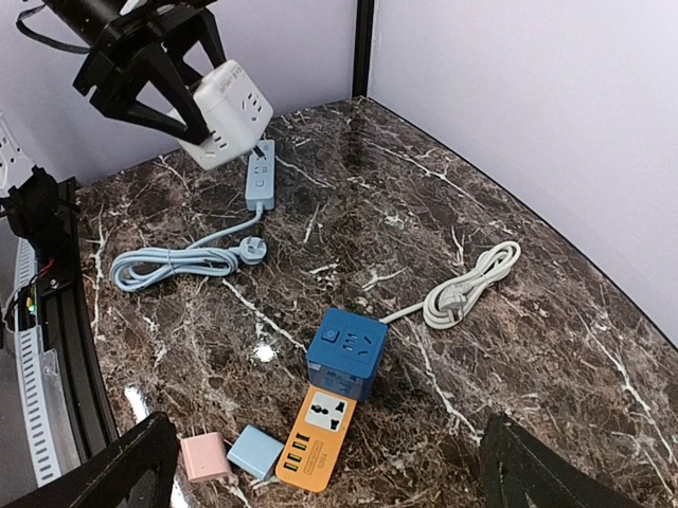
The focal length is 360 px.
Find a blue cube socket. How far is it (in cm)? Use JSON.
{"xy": [346, 346], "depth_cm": 30.8}
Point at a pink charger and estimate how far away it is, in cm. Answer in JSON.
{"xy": [203, 452], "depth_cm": 29.4}
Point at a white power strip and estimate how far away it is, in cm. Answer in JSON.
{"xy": [236, 110], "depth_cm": 22.9}
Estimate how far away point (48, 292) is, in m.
0.42
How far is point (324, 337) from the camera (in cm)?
31.3
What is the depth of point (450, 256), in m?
0.50
